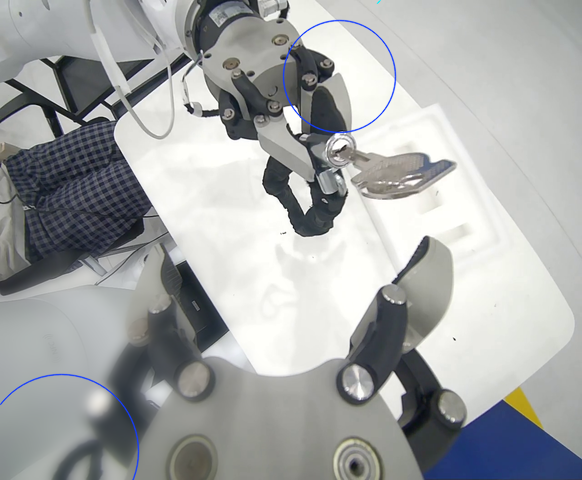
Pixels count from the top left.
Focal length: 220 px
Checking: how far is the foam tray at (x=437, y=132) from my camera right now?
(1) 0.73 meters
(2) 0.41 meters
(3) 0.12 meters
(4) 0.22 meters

2

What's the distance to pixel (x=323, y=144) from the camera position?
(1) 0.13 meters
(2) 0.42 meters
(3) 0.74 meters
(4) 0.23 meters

1

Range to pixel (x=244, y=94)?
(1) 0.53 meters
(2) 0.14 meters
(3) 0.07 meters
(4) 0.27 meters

2

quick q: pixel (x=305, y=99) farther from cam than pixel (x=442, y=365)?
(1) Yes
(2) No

2

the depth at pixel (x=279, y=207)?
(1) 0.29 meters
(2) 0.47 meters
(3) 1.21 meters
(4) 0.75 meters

2

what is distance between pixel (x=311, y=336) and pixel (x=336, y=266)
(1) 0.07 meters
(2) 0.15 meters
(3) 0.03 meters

2

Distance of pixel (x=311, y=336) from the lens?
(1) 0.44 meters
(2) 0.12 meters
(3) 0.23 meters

1

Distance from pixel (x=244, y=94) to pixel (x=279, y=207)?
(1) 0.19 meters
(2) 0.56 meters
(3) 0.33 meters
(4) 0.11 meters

3

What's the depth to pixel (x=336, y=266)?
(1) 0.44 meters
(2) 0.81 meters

1

